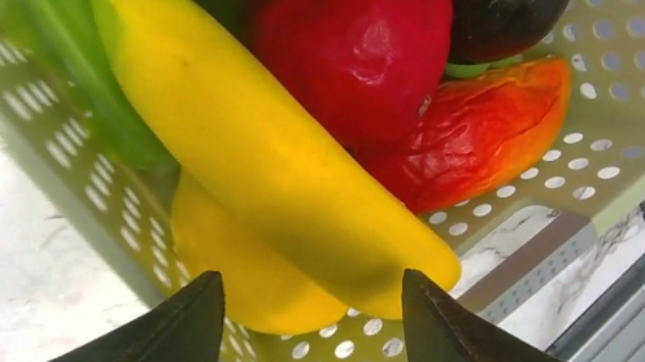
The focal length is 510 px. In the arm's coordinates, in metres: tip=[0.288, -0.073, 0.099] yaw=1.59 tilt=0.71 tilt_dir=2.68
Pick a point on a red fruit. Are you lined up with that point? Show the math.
Red fruit: at (362, 38)
Where the gripper would land if lowered vertically: (305, 275)
Offset right in the image ≈ 0.022 m
Offset up in the image ≈ 0.070 m
Image right, in the arm's axes = (cos(yaw), sin(yaw)) = (cos(1.59), sin(1.59)) = (-0.019, 1.000)
Image up, in the arm's axes = (-sin(yaw), cos(yaw)) = (-1.000, -0.019)
Move = offset right · image right + offset up · image up = 0.022 · (-0.019, 1.000) + 0.070 · (-1.000, -0.019) = (-0.070, 0.021) m
New position = tip + move = (0.288, -0.073) + (-0.070, 0.021) = (0.218, -0.052) m
Distance to move = √((-0.070)² + 0.021²) = 0.073 m
Lined up (within 0.02 m)? 0.073 ≥ 0.02, so no
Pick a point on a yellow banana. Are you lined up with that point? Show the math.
Yellow banana: at (264, 160)
Where the gripper would land if lowered vertically: (305, 275)
Offset right in the image ≈ -0.013 m
Offset up in the image ≈ 0.037 m
Image right, in the arm's axes = (cos(yaw), sin(yaw)) = (cos(1.59), sin(1.59)) = (-0.019, 1.000)
Image up, in the arm's axes = (-sin(yaw), cos(yaw)) = (-1.000, -0.019)
Move = offset right · image right + offset up · image up = -0.013 · (-0.019, 1.000) + 0.037 · (-1.000, -0.019) = (-0.037, -0.014) m
New position = tip + move = (0.288, -0.073) + (-0.037, -0.014) = (0.251, -0.087) m
Distance to move = √((-0.037)² + (-0.014)²) = 0.040 m
Lined up (within 0.02 m)? 0.040 ≥ 0.02, so no
